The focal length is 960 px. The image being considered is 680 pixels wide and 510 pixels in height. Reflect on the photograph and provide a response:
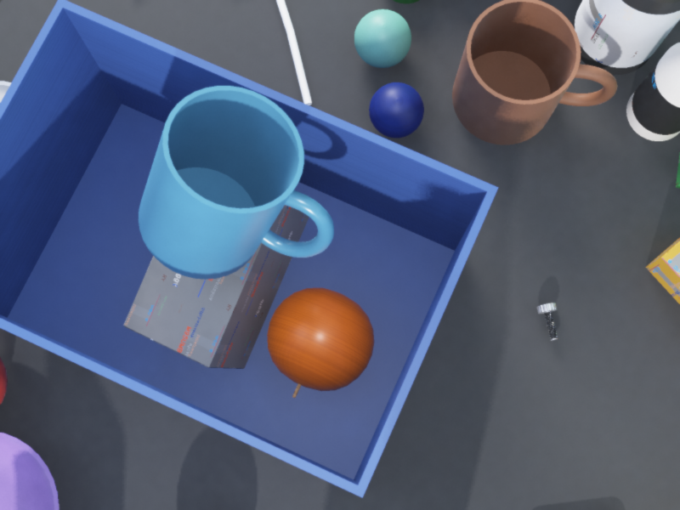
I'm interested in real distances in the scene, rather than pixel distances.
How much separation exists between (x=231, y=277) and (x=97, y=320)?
14.2cm

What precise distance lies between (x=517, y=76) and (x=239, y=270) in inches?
11.36

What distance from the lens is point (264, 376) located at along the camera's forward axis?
723 mm

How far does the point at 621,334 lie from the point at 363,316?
8.16 inches

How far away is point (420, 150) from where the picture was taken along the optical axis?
0.764 m

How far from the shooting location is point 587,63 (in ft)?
2.546

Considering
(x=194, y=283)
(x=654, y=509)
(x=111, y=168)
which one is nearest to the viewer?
(x=194, y=283)

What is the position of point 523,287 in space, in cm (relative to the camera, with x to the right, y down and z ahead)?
(14.1, 2.5, 74.1)

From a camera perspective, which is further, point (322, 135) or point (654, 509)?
point (654, 509)

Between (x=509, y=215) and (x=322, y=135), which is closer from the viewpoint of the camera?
(x=322, y=135)

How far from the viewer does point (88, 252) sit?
74.3 cm

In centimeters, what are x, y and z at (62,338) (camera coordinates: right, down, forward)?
(-21.1, 6.4, 72.9)

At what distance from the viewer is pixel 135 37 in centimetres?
60.1

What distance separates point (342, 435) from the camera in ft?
2.343

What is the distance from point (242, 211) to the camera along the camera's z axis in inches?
20.98

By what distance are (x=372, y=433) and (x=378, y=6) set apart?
1.132ft

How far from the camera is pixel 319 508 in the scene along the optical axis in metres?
0.706

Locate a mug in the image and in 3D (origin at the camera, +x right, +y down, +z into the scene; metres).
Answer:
(229,170), at (-0.074, -0.057, 0.644)
